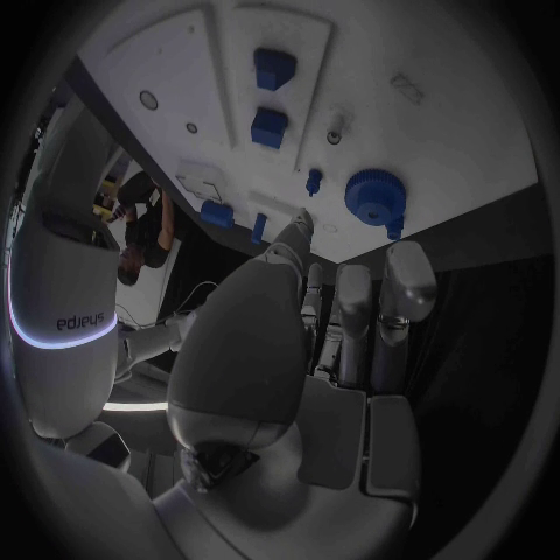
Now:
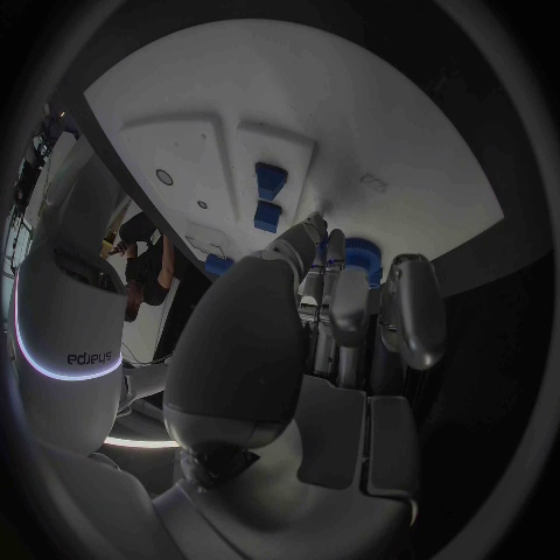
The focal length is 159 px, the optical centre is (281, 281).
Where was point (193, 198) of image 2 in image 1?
[181, 122]
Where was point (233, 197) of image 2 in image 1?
[228, 113]
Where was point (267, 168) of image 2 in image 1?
[270, 55]
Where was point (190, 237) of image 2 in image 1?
[181, 176]
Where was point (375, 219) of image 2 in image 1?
[405, 144]
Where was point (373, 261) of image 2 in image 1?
[398, 201]
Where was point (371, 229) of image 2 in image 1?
[399, 157]
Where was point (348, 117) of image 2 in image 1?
out of view
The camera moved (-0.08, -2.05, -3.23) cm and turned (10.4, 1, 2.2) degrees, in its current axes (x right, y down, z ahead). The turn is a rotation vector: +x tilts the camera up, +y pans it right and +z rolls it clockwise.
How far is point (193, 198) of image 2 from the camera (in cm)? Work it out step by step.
In image 1: (181, 122)
Lens distortion: too large to triangulate
Depth by eye: about 14.9 cm
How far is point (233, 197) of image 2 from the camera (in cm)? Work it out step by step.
In image 1: (228, 113)
Lens distortion: too large to triangulate
Depth by eye: about 14.3 cm
